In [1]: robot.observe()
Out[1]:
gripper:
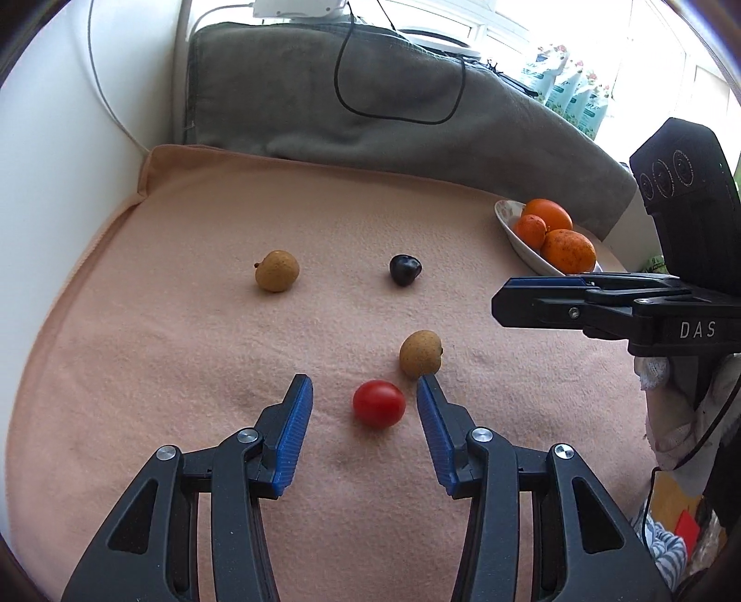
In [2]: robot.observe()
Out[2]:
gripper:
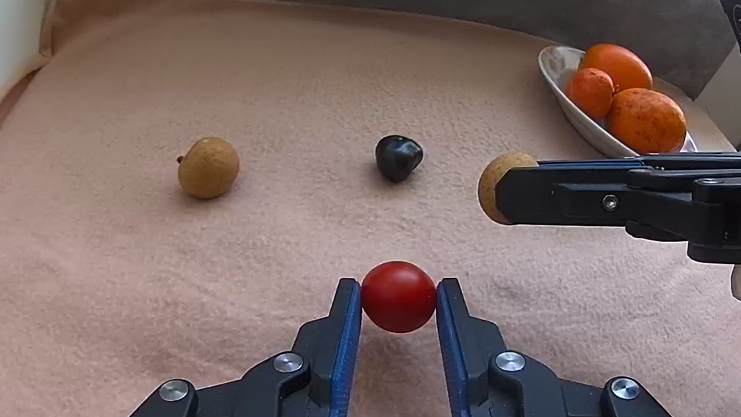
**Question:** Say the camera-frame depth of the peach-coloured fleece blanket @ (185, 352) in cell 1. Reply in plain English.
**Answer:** I'd say 138 millimetres.

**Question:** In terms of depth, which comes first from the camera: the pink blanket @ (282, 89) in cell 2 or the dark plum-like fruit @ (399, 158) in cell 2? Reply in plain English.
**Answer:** The dark plum-like fruit is closer.

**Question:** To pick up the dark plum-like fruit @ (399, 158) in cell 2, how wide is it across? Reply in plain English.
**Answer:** Looks like 24 millimetres.

